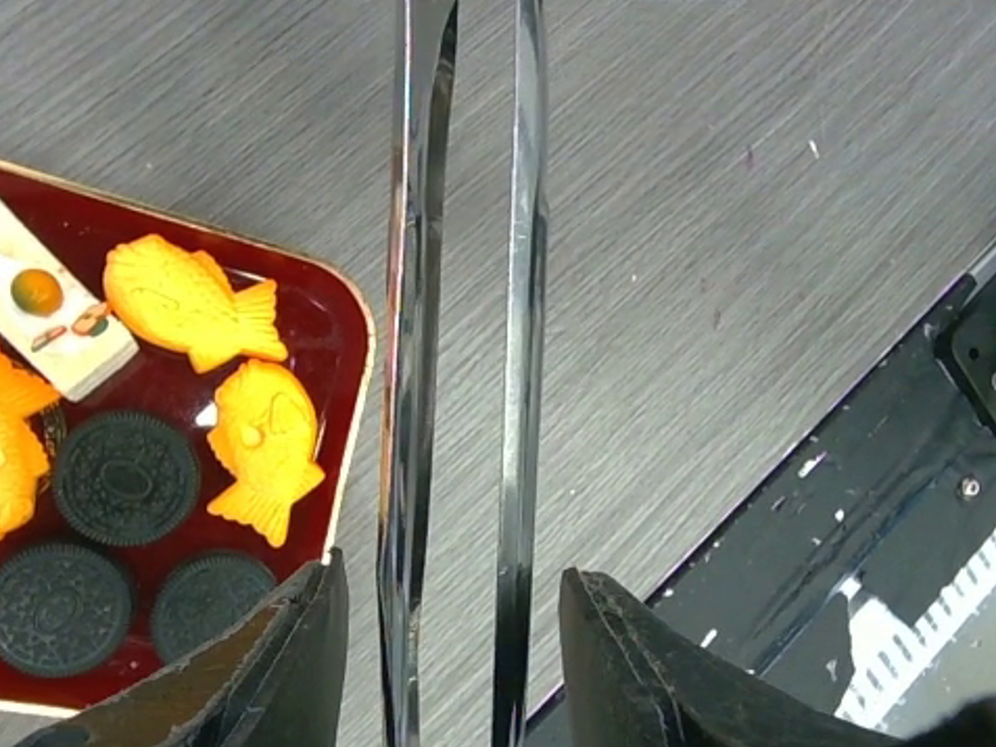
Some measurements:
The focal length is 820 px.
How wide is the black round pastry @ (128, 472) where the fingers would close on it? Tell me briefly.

I'd put it at 4.5 cm.

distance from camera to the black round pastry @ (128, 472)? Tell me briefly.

About 27.0 cm.

